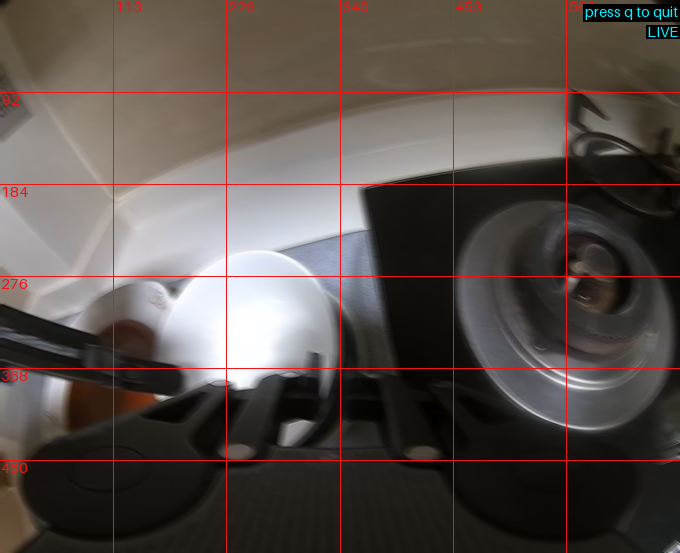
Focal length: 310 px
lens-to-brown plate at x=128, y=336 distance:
0.263 metres.
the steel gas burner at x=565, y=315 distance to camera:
0.150 metres.
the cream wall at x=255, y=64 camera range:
0.279 metres.
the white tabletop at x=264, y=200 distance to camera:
0.356 metres.
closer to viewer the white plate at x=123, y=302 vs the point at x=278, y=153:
The white plate at x=123, y=302.
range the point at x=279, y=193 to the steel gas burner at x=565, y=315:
0.314 metres.
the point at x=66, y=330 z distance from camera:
0.096 metres.
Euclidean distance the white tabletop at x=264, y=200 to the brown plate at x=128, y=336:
0.214 metres.
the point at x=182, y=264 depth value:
0.332 metres.
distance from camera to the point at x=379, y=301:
0.232 metres.
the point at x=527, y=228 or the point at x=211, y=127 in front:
The point at x=527, y=228.
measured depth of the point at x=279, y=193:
0.357 metres.
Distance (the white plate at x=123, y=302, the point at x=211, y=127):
0.230 metres.
